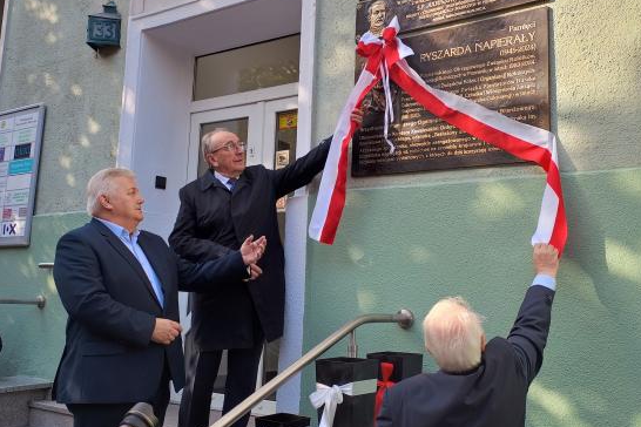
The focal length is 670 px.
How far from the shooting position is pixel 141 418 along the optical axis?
163cm

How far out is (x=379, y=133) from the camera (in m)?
3.84

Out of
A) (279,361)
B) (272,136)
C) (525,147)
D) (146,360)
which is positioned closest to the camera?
(146,360)

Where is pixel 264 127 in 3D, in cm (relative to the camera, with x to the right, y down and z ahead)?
(-42, -64, 503)

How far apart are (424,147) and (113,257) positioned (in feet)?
5.77

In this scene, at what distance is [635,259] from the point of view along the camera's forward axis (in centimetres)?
300

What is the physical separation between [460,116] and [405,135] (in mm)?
367

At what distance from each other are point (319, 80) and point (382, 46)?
1.64 ft

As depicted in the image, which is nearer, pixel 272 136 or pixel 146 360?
pixel 146 360

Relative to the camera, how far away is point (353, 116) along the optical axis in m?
3.75

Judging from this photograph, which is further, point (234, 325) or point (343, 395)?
point (234, 325)

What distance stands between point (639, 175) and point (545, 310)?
3.47ft

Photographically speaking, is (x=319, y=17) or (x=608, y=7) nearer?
(x=608, y=7)

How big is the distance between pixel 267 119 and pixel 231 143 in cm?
131

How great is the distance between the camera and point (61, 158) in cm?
561

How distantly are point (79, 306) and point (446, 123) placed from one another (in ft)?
6.78

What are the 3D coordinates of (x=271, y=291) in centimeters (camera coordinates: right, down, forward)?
(-27, 43, 371)

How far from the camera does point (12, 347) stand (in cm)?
564

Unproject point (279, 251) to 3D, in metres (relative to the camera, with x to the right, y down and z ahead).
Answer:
(-0.23, 0.22, 3.85)

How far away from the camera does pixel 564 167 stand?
3.22 m

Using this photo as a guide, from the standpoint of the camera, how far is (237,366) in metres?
3.51

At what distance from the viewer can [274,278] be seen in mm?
3759

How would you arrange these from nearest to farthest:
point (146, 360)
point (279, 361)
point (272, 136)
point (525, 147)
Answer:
point (146, 360)
point (525, 147)
point (279, 361)
point (272, 136)
